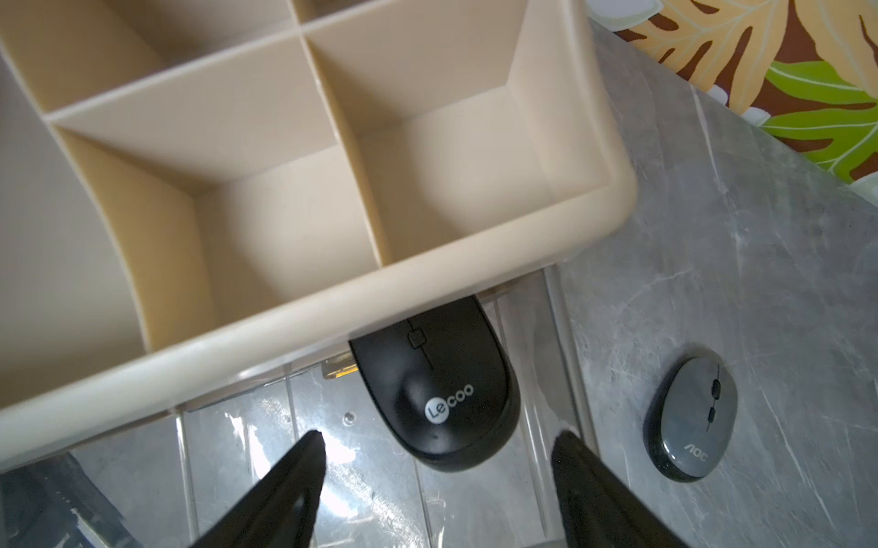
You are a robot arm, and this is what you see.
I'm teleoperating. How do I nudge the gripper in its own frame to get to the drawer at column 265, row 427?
Left 17.2 cm, down 17.7 cm, forward 14.6 cm
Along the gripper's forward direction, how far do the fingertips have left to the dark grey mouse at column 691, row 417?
12.6 cm
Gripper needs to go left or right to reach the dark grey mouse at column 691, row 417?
Right
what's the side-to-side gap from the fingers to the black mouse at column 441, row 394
Right 0.1 cm
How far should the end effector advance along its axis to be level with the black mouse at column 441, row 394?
2.5 cm
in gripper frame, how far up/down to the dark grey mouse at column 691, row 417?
Down 13.6 cm
